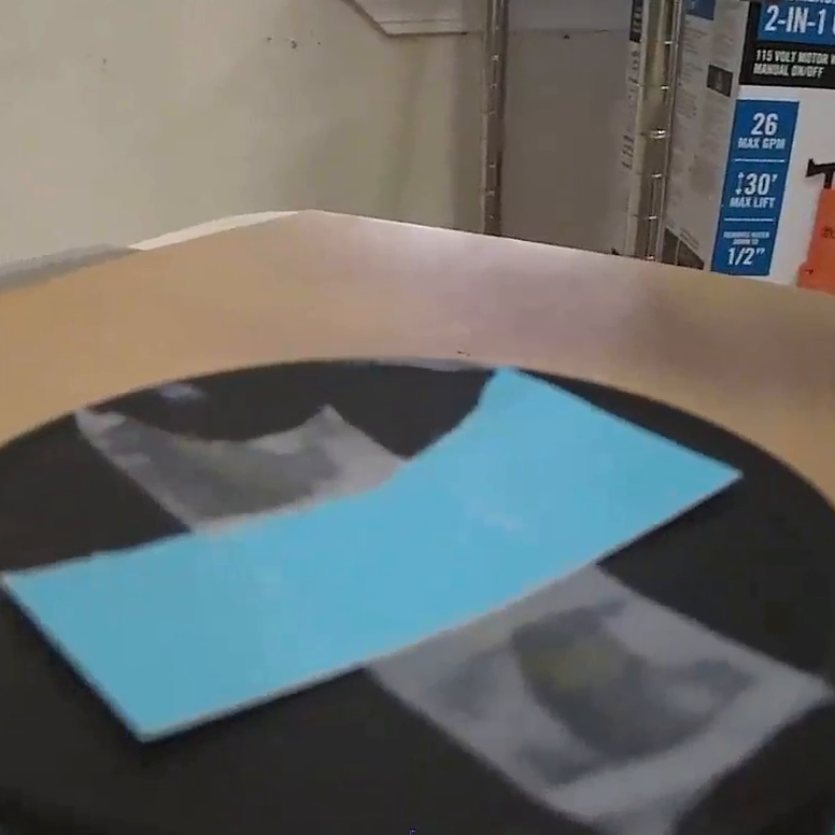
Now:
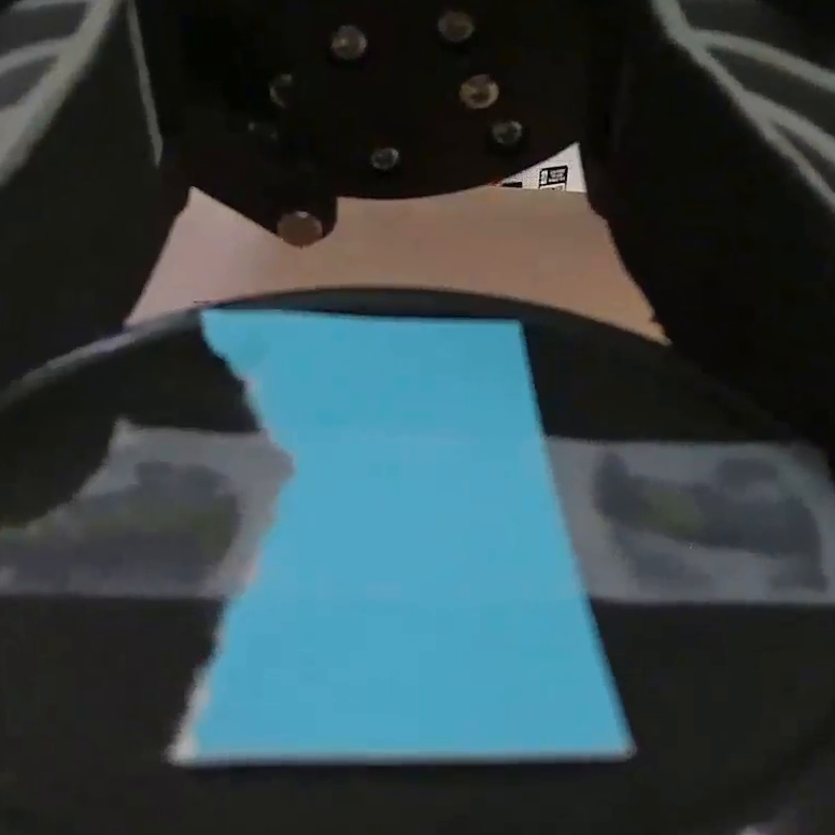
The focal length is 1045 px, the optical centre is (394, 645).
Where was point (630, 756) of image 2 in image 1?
moved
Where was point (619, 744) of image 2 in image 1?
moved
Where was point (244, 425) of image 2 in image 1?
moved
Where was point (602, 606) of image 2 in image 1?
moved
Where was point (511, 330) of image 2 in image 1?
moved
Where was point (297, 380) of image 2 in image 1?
moved
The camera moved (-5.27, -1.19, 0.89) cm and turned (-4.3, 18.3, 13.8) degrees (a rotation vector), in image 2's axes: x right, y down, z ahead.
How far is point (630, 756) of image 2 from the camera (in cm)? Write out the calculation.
Same point in image 1: it moved, so can't triangulate
Depth by eye ≈ 5.7 cm
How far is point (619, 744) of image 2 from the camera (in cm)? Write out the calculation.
Same point in image 1: it moved, so can't triangulate
Depth by eye ≈ 5.8 cm
